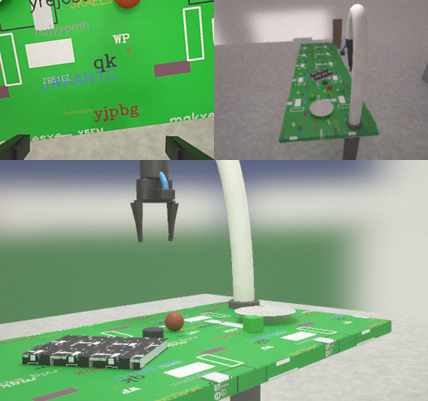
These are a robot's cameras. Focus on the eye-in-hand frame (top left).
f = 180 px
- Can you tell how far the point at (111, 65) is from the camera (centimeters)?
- Roughly 29.3cm.
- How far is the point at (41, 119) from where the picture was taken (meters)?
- Roughly 0.304m.
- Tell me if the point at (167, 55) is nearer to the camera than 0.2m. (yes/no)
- No.
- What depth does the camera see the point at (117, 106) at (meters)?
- Roughly 0.304m.
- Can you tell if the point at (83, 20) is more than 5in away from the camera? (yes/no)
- Yes.
